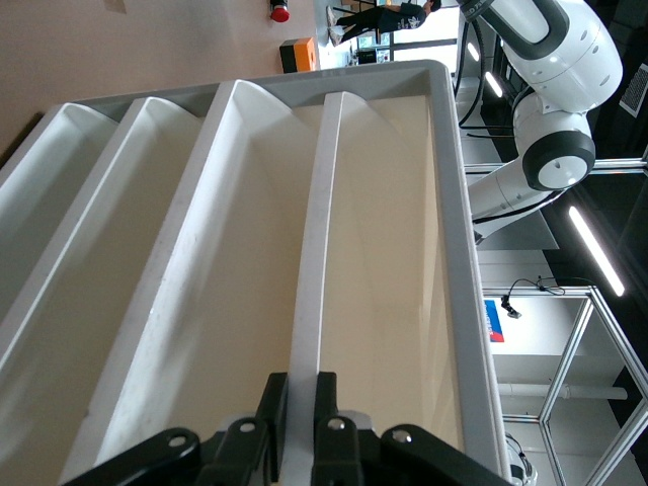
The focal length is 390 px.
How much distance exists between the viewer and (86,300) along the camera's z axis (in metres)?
0.207

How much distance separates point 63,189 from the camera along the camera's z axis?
270 mm

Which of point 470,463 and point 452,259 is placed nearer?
point 470,463

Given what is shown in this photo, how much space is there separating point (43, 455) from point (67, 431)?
0.040ft

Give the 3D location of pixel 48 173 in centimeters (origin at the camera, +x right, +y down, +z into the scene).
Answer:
(-19.0, -5.0, 26.4)

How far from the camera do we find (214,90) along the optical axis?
0.268 meters

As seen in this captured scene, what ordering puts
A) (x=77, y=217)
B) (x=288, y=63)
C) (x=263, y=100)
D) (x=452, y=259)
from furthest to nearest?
(x=288, y=63)
(x=263, y=100)
(x=77, y=217)
(x=452, y=259)

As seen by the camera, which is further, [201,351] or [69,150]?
[69,150]

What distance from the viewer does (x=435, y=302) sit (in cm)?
18.7

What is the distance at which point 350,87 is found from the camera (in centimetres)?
25.6

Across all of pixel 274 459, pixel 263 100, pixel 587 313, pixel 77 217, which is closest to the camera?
pixel 274 459

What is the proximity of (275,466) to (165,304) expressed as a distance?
8.4 centimetres

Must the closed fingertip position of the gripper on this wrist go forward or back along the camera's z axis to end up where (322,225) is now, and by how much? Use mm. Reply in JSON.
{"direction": "forward", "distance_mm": 19}

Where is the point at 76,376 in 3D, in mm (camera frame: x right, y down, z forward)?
(-126, 65, 195)

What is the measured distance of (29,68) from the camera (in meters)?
0.275

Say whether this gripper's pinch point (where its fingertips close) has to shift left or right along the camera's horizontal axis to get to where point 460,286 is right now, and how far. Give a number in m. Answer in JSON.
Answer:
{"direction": "right", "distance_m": 0.063}

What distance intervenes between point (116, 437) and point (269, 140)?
0.646ft

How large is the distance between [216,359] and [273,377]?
5.7 centimetres

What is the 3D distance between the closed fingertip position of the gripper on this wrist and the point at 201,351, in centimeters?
6.0

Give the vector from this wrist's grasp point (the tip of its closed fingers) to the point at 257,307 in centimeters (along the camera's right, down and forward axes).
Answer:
(-3.2, -2.6, 7.2)

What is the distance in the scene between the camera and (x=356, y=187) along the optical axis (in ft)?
0.949

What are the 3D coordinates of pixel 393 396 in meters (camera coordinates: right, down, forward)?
(0.072, 0.161, 0.424)

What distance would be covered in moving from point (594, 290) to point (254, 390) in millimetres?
2071

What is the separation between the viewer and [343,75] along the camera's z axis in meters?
0.251

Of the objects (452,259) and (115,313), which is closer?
(452,259)

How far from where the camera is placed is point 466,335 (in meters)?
0.144

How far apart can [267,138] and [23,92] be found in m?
0.173
